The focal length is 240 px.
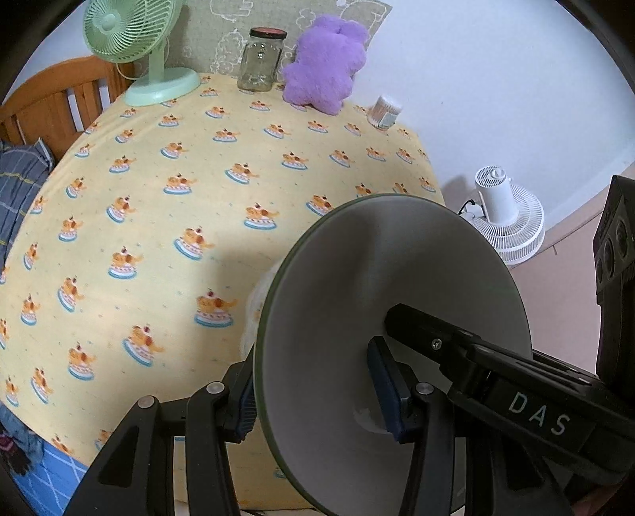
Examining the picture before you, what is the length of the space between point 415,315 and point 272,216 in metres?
0.209

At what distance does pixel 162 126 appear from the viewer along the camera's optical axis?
0.896 ft

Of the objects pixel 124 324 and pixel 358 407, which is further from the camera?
pixel 124 324

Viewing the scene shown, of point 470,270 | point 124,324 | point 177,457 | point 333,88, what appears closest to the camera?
point 470,270

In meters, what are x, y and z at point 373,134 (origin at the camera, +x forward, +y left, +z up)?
(0.428, -0.109, 0.290)

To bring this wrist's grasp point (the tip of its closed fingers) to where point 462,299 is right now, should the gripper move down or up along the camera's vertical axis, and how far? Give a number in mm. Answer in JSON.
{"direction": "up", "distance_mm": 23}

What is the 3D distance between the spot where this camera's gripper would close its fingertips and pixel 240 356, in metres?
0.109

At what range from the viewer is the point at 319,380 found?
0.333 feet

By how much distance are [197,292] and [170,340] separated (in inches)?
2.10

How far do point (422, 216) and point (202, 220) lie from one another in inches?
8.99

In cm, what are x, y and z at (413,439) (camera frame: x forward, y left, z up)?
(6.4, -3.1, -5.4)

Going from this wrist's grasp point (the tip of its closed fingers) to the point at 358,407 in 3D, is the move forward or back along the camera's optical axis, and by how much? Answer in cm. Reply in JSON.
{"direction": "back", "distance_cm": 2.0}

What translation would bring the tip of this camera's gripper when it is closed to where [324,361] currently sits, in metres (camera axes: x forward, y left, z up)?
(-0.023, -0.002, -0.004)

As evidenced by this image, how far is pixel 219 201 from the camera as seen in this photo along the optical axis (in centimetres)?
25.8

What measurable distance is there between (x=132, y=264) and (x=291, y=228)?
183mm

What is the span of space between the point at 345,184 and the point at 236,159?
0.158 m

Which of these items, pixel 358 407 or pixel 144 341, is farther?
pixel 144 341

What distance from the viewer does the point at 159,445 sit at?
0.051 metres

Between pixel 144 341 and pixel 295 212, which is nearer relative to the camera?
pixel 144 341

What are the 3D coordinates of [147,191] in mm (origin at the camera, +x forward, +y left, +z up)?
(230, 211, 104)

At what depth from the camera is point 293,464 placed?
0.051m

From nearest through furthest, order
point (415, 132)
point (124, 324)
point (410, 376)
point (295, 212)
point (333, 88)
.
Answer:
point (410, 376), point (124, 324), point (295, 212), point (333, 88), point (415, 132)

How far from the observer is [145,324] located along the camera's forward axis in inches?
7.22

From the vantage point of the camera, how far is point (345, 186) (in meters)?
0.333

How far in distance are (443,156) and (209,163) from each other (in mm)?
637

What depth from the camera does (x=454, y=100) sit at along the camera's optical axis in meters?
0.420

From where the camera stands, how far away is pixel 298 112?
38.1 cm
